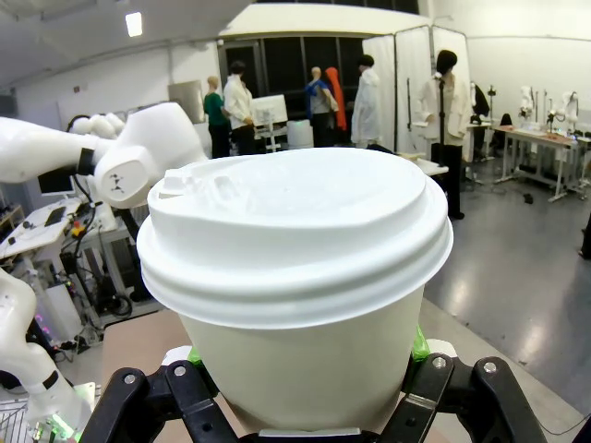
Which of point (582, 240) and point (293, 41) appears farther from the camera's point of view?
point (293, 41)

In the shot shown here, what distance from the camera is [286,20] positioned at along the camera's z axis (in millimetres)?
5655

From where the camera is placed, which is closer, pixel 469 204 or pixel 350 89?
pixel 469 204

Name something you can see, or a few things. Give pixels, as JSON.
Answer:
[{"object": "cup", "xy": [304, 360]}]

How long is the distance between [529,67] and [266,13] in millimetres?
5014

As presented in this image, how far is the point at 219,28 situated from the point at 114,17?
2426 millimetres

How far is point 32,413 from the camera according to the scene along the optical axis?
0.579 metres

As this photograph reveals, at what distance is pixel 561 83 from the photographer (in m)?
4.023

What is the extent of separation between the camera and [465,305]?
206.0cm

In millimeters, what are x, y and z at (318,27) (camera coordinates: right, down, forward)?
(460, -4031, 5892)

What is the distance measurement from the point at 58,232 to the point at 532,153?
623.1cm

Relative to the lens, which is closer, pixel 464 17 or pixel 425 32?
pixel 425 32

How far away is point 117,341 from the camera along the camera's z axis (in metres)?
0.785

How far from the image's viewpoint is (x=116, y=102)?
5244 mm

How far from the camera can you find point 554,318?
1.739m

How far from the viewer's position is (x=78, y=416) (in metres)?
0.640

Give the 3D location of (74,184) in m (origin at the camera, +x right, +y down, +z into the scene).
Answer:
(-1.863, -0.382, 2.411)

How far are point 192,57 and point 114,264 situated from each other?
5.010 meters
